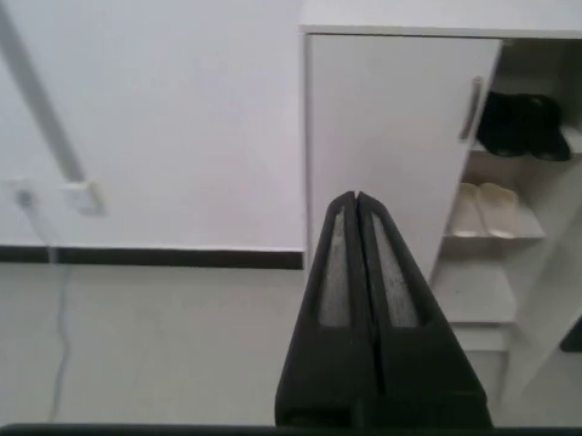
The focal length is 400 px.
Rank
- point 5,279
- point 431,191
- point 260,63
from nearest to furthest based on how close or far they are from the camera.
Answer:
point 431,191, point 260,63, point 5,279

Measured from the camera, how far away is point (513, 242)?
83.8 cm

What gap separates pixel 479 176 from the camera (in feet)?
2.73

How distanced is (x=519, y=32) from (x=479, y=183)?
0.46 m

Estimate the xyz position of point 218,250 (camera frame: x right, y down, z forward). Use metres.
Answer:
(-0.183, 0.083, 1.042)

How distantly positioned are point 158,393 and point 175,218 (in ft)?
1.28

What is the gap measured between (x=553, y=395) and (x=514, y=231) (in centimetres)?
41.2

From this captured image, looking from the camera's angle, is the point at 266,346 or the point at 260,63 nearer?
the point at 260,63

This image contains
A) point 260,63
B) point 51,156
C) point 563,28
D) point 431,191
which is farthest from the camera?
point 51,156

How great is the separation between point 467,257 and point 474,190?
22.3cm

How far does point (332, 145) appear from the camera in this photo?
529mm

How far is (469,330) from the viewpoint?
0.90 m

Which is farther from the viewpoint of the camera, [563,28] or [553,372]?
[553,372]

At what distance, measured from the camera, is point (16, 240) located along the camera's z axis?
3.521 ft

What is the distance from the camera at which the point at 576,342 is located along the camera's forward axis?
0.84 m

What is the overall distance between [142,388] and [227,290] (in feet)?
0.94

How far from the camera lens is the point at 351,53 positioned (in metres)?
0.45

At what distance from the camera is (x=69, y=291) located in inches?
41.56

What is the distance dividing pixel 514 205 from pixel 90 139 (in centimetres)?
86.5

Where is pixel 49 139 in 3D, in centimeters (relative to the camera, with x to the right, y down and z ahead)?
(-48.2, -15.6, 83.9)

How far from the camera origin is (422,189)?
1.893 ft

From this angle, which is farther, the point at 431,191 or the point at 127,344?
the point at 127,344

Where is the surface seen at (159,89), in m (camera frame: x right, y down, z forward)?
(-0.243, -0.241, 0.768)
